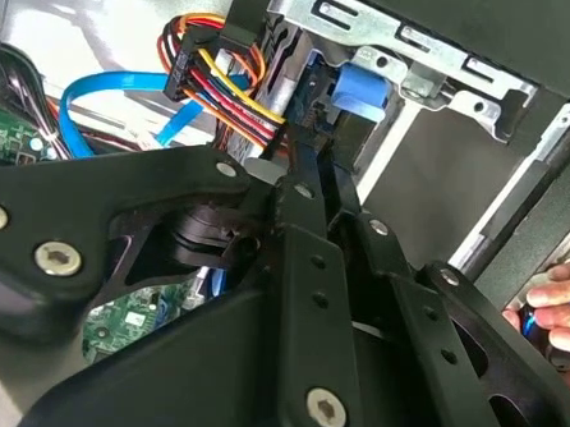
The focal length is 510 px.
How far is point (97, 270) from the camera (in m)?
0.071
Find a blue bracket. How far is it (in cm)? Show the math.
Pixel: (361, 91)
Opposite edges: (337, 82), (386, 101)
Size in pixels = √((386 − 337)² + (101 − 82)²) = 53 px
Physical size ≈ 1.6 cm
Distance from the camera = focal length × physical size ÷ size in pixels = 510 × 1.6 ÷ 53 = 15.4 cm
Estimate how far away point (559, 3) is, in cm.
13.1
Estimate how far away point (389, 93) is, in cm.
16.0
